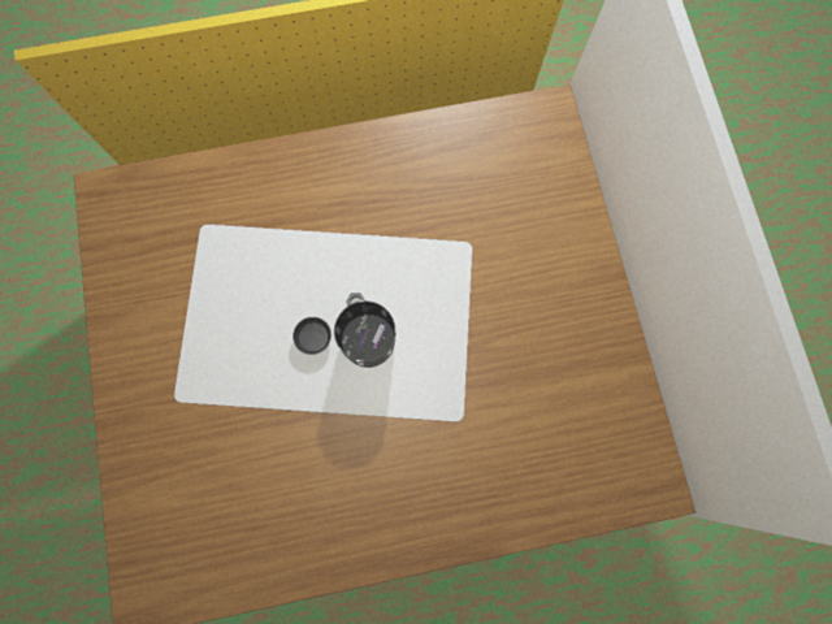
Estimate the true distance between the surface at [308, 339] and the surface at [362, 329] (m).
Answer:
0.098 m
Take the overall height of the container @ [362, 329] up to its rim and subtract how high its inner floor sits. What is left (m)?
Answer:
0.089 m
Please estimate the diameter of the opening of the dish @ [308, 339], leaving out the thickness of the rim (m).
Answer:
0.067 m
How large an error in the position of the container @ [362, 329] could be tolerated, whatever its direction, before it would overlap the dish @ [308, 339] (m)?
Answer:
0.015 m
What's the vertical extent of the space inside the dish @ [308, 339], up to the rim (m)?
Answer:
0.015 m
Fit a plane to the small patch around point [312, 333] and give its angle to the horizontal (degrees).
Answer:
0 degrees
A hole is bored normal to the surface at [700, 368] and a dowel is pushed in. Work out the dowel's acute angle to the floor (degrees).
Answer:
0 degrees
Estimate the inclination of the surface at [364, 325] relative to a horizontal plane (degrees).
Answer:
0 degrees
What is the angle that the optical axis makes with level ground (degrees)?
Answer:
77 degrees
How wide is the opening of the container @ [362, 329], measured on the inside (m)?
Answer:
0.101 m
